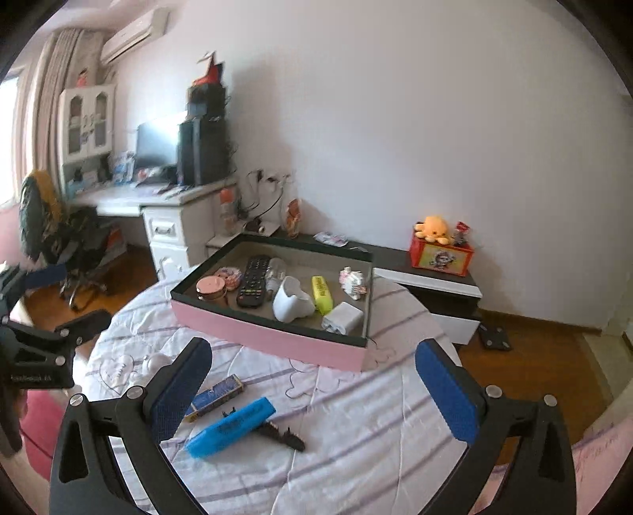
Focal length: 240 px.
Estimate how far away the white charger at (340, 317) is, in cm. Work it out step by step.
Physical size ≈ 4.2 cm
Edge pixels: (333, 309), (352, 331)
Size in the image = √((352 - 333)² + (331 - 309)²) = 29 px
Distance = focal length · physical size / size in the image = 240 · 4.2 / 29 = 34.8 cm
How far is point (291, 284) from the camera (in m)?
0.356
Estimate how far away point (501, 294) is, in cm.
133.2
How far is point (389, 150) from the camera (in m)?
1.141
